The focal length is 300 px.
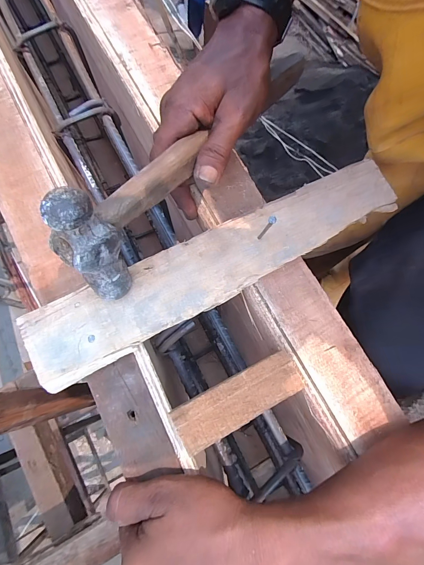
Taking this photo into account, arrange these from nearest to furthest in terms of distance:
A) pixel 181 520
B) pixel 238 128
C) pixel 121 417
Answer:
pixel 181 520 → pixel 238 128 → pixel 121 417

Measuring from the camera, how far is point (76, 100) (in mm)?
779

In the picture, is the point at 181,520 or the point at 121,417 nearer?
the point at 181,520

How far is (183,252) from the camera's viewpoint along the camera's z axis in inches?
10.12

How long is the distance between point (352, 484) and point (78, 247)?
0.236m

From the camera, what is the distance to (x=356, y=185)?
0.275m

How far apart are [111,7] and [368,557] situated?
0.570 metres

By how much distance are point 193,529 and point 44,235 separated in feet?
0.871

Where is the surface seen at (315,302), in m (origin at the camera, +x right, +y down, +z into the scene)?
(0.095, 0.018, 0.273)

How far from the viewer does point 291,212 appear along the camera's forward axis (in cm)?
26.8

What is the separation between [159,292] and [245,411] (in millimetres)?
115

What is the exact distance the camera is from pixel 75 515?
1.854 feet

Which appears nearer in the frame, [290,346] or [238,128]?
[238,128]

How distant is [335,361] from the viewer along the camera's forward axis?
25.9 centimetres

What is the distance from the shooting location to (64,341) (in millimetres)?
238

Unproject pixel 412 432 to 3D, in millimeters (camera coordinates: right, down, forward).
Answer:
(153, 114, 227)

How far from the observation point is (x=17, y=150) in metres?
0.299

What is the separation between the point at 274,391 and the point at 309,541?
0.086 metres

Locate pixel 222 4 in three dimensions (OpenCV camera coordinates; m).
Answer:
(0.008, -0.206, 0.215)

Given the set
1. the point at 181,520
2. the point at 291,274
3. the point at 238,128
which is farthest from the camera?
the point at 291,274

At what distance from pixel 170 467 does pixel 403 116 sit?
1.126ft

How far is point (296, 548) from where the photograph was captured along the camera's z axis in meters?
0.178

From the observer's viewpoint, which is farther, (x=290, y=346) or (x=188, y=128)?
(x=290, y=346)
